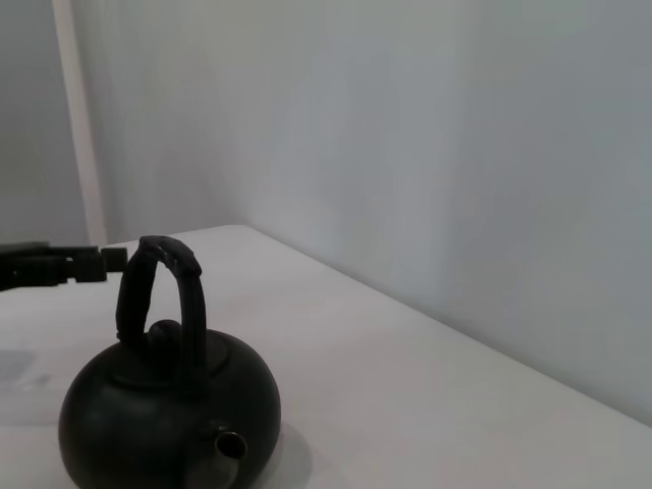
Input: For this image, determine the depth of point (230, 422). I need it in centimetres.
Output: 33.8 centimetres
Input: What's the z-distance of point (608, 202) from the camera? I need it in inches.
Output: 17.2 inches
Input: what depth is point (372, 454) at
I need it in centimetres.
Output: 40.9 centimetres
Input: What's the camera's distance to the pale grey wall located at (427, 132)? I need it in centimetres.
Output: 55.9 centimetres
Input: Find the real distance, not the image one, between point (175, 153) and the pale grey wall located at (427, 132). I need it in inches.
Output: 23.4 inches
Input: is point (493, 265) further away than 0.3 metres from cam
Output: yep
